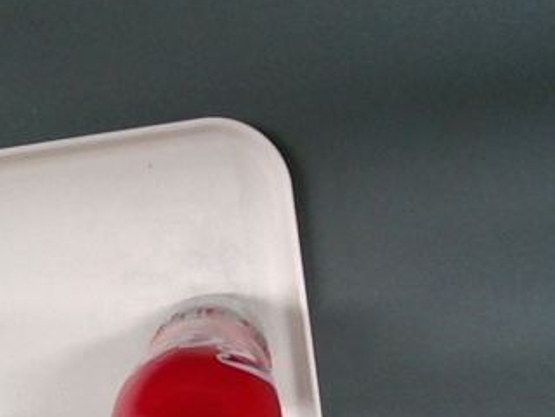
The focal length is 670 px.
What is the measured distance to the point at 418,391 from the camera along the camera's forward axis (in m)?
0.311

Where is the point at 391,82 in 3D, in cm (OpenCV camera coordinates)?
(4.9, -5.5, 30.8)

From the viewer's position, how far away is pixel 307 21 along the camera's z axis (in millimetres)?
305

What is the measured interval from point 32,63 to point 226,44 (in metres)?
0.087

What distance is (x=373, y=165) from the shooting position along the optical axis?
30.8 cm

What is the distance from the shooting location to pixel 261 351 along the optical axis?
247 mm

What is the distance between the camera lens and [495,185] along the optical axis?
0.312 meters

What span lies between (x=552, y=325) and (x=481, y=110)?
104 mm

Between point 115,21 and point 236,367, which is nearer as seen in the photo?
point 236,367

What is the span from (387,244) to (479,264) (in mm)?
43

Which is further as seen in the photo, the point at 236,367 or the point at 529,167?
the point at 529,167

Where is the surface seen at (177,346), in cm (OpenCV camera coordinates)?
(-3.0, 4.2, 19.9)

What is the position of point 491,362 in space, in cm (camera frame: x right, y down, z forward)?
(9.9, 7.2, 31.3)

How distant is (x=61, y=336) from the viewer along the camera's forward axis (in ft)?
0.976

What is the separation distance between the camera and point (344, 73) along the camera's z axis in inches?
12.05

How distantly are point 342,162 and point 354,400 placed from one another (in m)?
0.110

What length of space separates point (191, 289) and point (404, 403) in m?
0.113

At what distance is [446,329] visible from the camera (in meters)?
0.312

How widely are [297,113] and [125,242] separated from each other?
96mm

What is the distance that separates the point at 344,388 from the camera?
1.013ft
